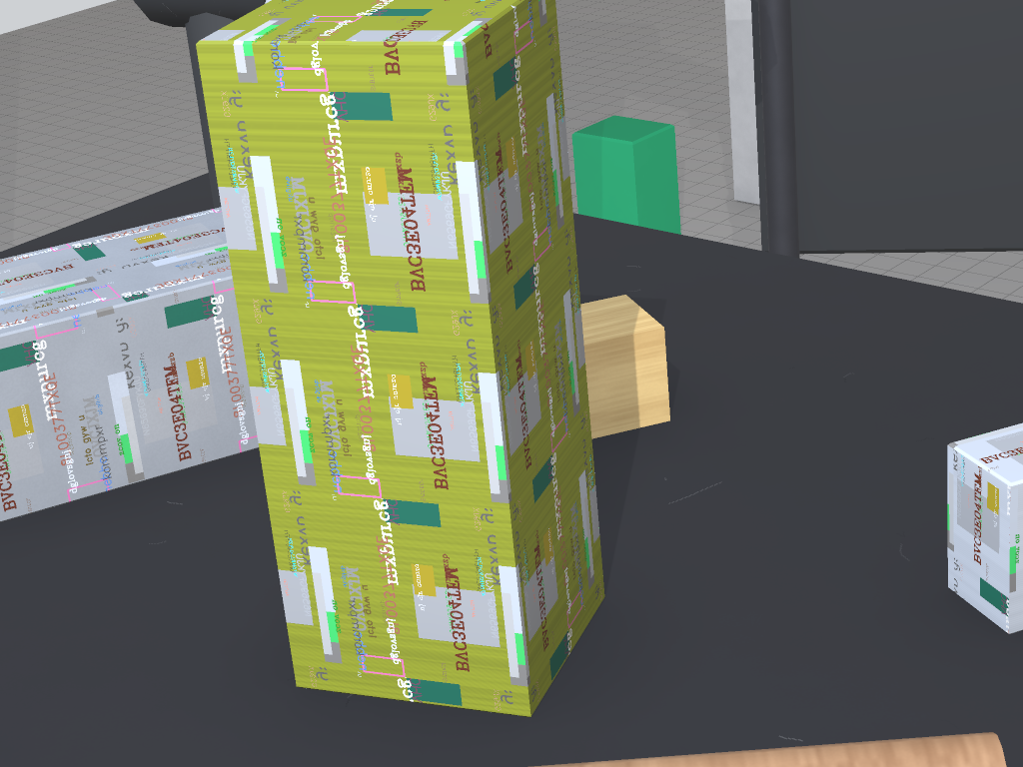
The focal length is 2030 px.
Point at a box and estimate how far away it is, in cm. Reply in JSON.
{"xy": [412, 339], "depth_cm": 53.2}
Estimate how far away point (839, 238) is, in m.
1.815
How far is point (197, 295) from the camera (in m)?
0.719
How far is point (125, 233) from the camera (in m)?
0.778
